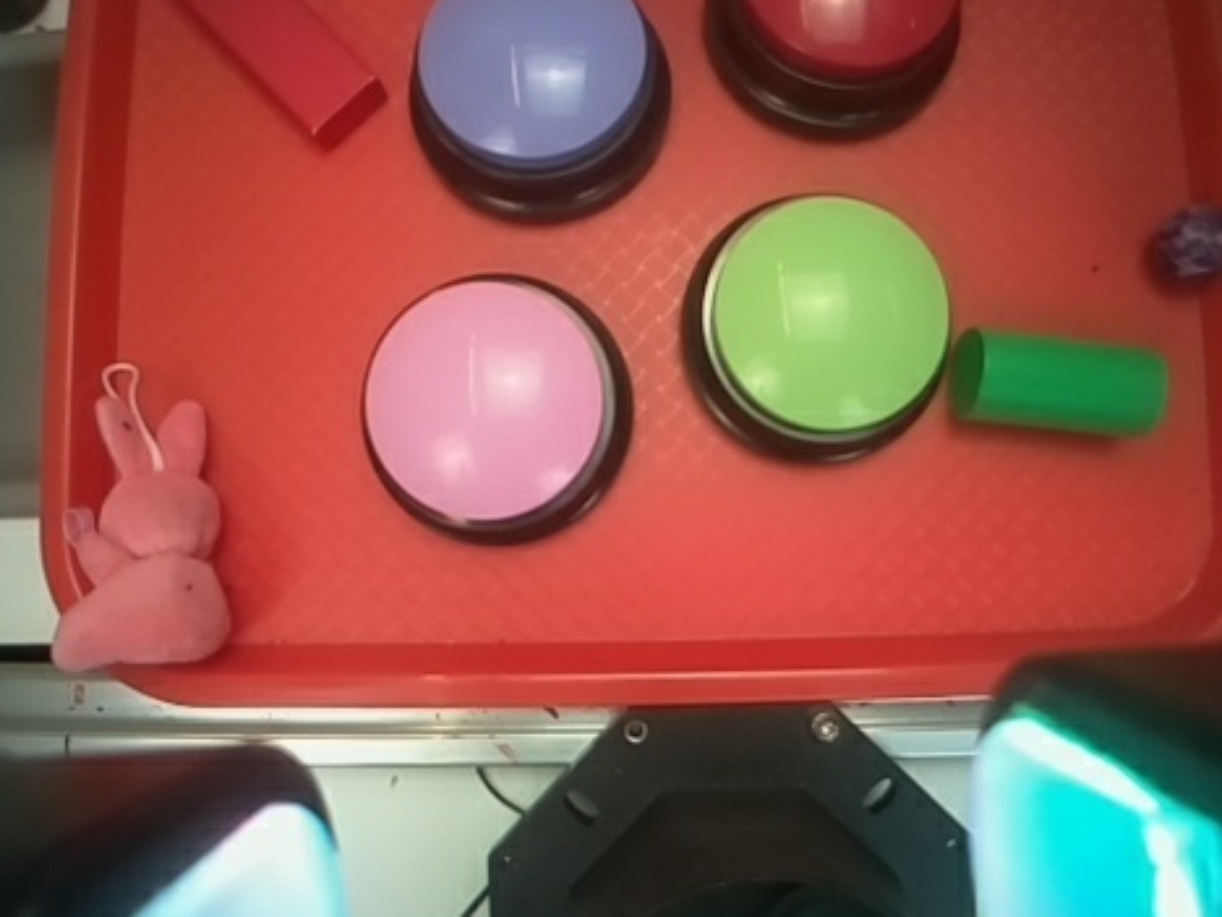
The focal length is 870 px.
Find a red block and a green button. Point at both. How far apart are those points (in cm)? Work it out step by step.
Red block: at (272, 32), depth ~ 28.6 cm
Green button: at (826, 317), depth ~ 25.8 cm
Difference in the image plane ~ 21.1 cm
Depth difference = 28.6 - 25.8 = 2.8 cm
Straight-line distance = sqrt(difference in the image plane**2 + depth difference**2) = sqrt(21.1**2 + 2.8**2) = 21.3 cm
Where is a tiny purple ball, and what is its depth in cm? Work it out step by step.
Position in the image: (1194, 246)
Opposite edges: (1178, 213), (1211, 278)
Size in the image = sqrt((1211 - 1178)**2 + (278 - 213)**2) = 73 px
True size ~ 2.4 cm
Depth = focal length * true size / size in the image = 870 * 2.4 / 73 = 28.6 cm
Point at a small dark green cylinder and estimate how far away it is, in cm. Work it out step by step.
Position in the image: (1061, 377)
Opposite edges: (954, 373), (1167, 396)
Size in the image = sqrt((1167 - 954)**2 + (396 - 373)**2) = 214 px
True size ~ 6.6 cm
Depth = focal length * true size / size in the image = 870 * 6.6 / 214 = 26.8 cm
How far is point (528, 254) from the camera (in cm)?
29.3
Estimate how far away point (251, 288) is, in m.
0.291
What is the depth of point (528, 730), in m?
0.286
